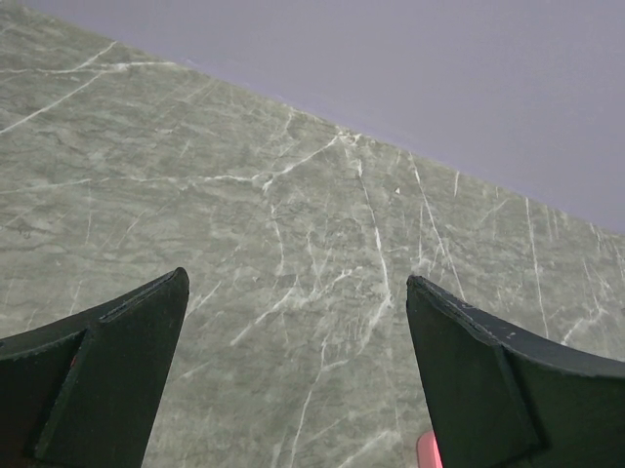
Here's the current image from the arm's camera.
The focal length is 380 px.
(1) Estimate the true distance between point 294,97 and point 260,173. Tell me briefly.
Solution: It comes to 14.8 centimeters.
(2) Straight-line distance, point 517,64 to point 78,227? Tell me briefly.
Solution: Around 51.9 centimeters, point to point.
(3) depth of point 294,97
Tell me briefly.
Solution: Depth: 51.8 centimeters.
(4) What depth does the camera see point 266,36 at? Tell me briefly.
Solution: Approximately 45.4 centimeters.
